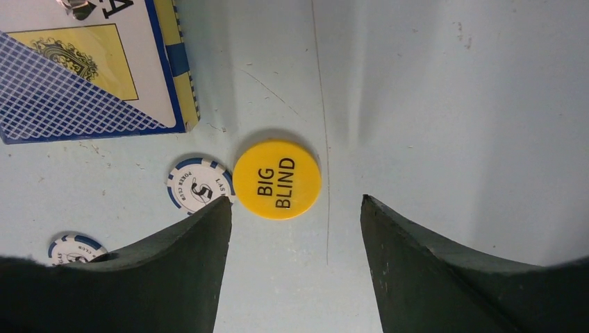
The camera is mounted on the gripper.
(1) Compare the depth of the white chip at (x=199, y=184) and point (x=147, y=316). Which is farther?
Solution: the white chip at (x=199, y=184)
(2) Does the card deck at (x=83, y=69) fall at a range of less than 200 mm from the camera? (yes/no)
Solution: Yes.
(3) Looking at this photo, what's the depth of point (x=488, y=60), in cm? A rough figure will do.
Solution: 14 cm.
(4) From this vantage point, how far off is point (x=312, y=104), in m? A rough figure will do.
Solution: Approximately 0.15 m.
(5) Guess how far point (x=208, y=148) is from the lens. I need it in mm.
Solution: Maybe 167 mm.
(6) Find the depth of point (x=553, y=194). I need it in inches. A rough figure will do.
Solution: Its depth is about 7 in.
